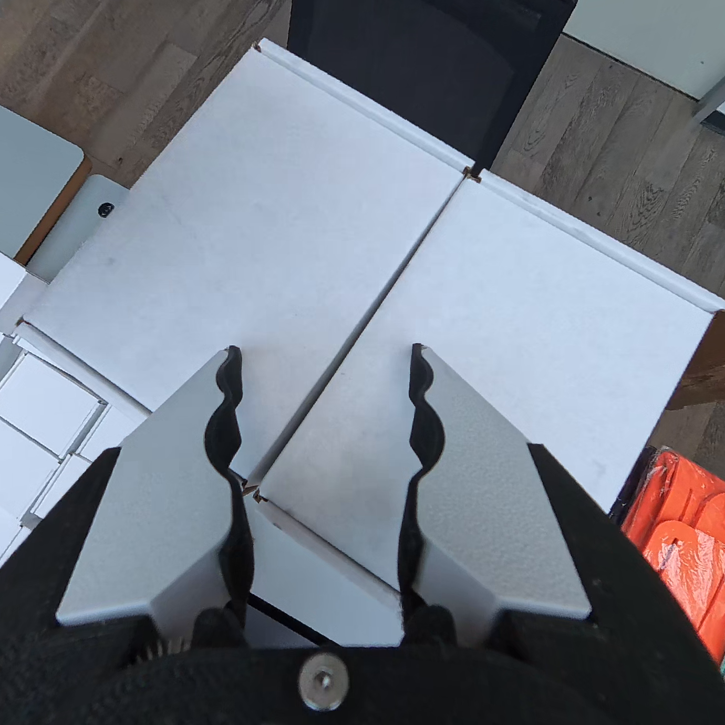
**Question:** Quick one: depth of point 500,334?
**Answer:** 16.2 centimeters.

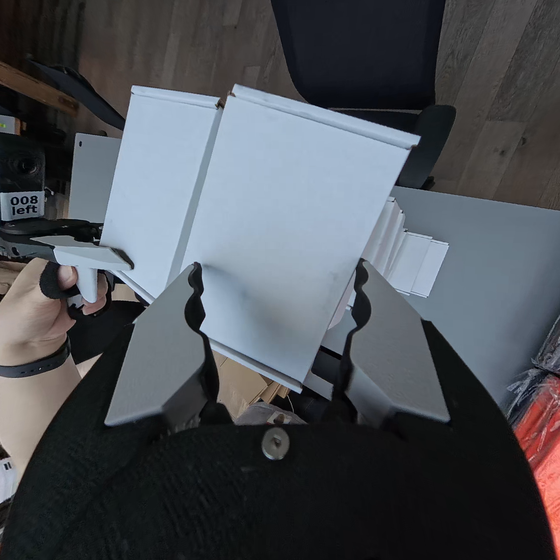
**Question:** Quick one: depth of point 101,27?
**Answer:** 264.3 centimeters.

